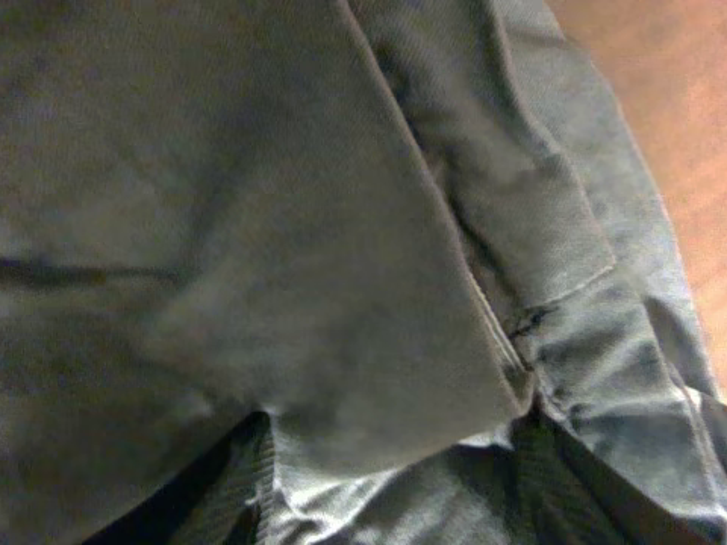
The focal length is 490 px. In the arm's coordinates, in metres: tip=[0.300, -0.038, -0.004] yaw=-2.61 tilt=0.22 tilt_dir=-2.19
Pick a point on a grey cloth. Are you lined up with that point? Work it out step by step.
Grey cloth: pixel (333, 199)
Where the gripper would land: (387, 436)
Offset right in the image ≈ -0.008 m
Offset up in the image ≈ 0.048 m
Image right, in the arm's axes = (cos(yaw), sin(yaw)) = (cos(-2.61), sin(-2.61)) = (-0.862, -0.507)
Image up, in the arm's axes = (-sin(yaw), cos(yaw)) = (0.507, -0.862)
Move = offset right × image right + offset up × image up = -0.008 × (-0.862, -0.507) + 0.048 × (0.507, -0.862) = (0.031, -0.037) m
New position = tip + move = (0.300, -0.038) + (0.031, -0.037) = (0.331, -0.075) m
Distance to move = √(0.031² + (-0.037)²) = 0.048 m
Lined up (within 0.02 m)? 0.048 ≥ 0.02, so no
